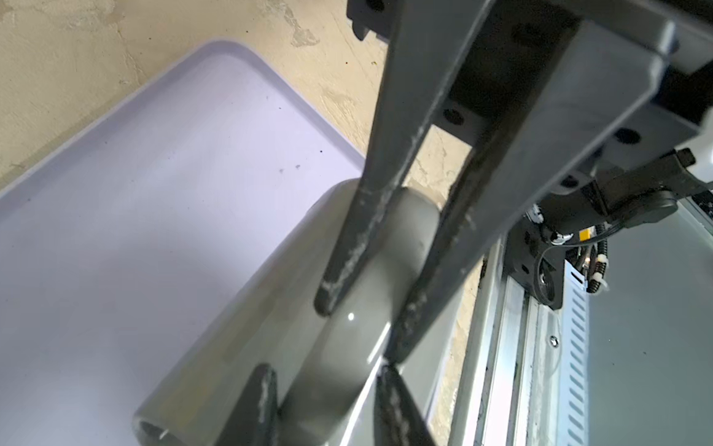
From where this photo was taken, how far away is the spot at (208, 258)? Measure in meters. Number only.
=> 0.25
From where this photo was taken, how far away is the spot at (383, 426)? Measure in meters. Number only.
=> 0.09
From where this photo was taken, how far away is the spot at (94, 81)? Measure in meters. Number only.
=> 0.24
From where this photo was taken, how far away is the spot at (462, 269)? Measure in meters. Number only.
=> 0.10
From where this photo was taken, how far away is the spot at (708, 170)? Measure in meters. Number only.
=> 0.32
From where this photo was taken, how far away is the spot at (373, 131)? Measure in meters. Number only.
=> 0.10
